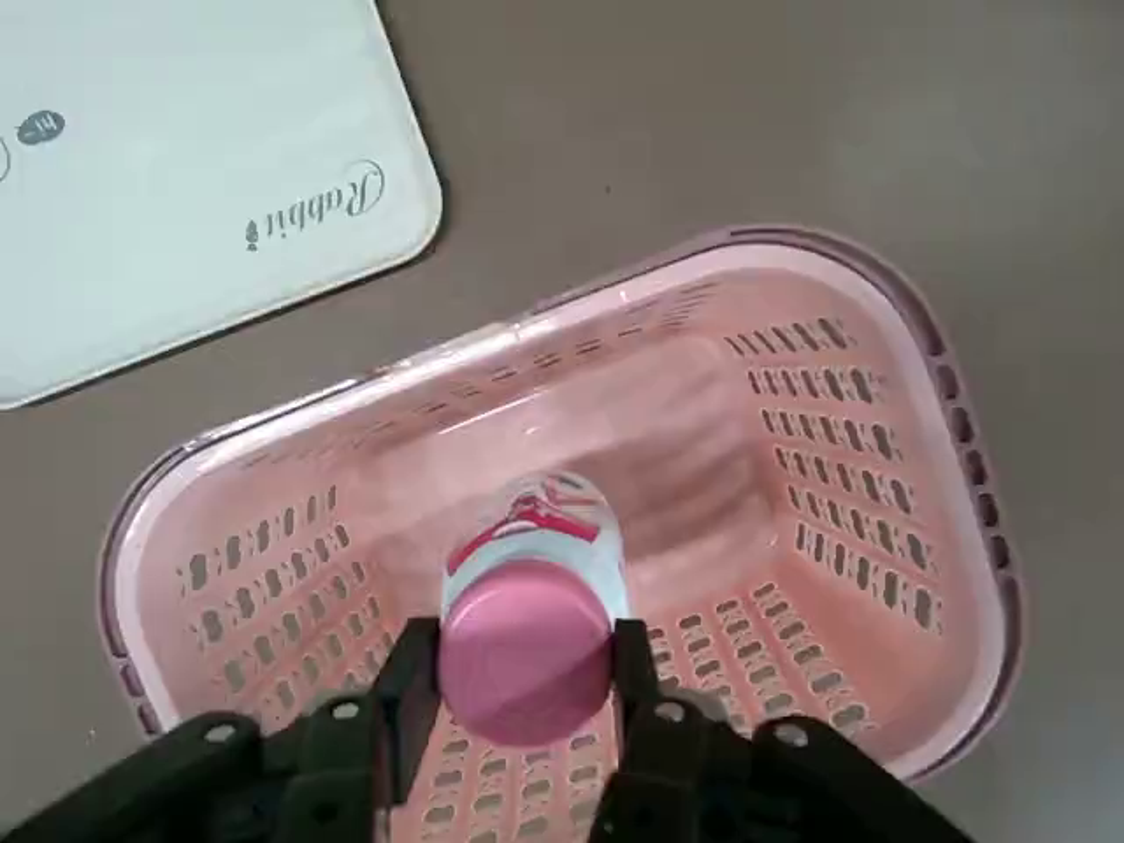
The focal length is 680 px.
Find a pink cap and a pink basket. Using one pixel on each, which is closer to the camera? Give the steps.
Pink cap: pixel (524, 659), depth ≈ 13.9 cm
Pink basket: pixel (756, 390), depth ≈ 35.9 cm
Comparison: 13.9 < 35.9
Answer: pink cap
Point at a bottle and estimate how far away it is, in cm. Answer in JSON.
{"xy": [533, 589], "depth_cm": 14.0}
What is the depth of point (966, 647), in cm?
23.1
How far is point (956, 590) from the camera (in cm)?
23.3
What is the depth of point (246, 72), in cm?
37.2
